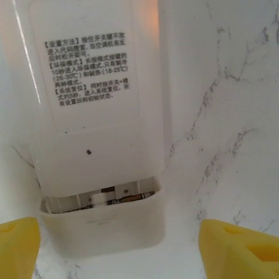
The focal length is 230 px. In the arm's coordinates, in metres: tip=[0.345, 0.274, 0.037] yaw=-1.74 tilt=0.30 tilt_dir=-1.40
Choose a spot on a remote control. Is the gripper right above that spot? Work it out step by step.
Remote control: at (100, 116)
Going straight down, the gripper lands at: (114, 219)
Error right in the image: about -0.005 m
Error up in the image: about 0.046 m
Image right, in the arm's axes = (cos(yaw), sin(yaw)) = (cos(-1.74), sin(-1.74)) = (-0.168, -0.986)
Image up, in the arm's axes = (-sin(yaw), cos(yaw)) = (0.986, -0.168)
Move = error right * image right + error up * image up = -0.005 * (-0.168, -0.986) + 0.046 * (0.986, -0.168) = (0.046, -0.003) m
Goal = tip + move = (0.345, 0.274) + (0.046, -0.003) = (0.391, 0.271) m
Length of the move = sqrt(0.046^2 + (-0.003)^2) = 0.046 m
Lined up (within 0.02 m)? 0.046 >= 0.02, so no
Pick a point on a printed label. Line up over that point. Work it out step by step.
Printed label: at (89, 70)
Going straight down, the gripper lands at: (114, 219)
Error right in the image: about -0.009 m
Error up in the image: about 0.062 m
Image right, in the arm's axes = (cos(yaw), sin(yaw)) = (cos(-1.74), sin(-1.74)) = (-0.168, -0.986)
Image up, in the arm's axes = (-sin(yaw), cos(yaw)) = (0.986, -0.168)
Move = error right * image right + error up * image up = -0.009 * (-0.168, -0.986) + 0.062 * (0.986, -0.168) = (0.063, -0.002) m
Goal = tip + move = (0.345, 0.274) + (0.063, -0.002) = (0.408, 0.272) m
Length of the move = sqrt(0.063^2 + (-0.002)^2) = 0.063 m
Lined up already (within 0.02 m)? 0.063 >= 0.02, so no
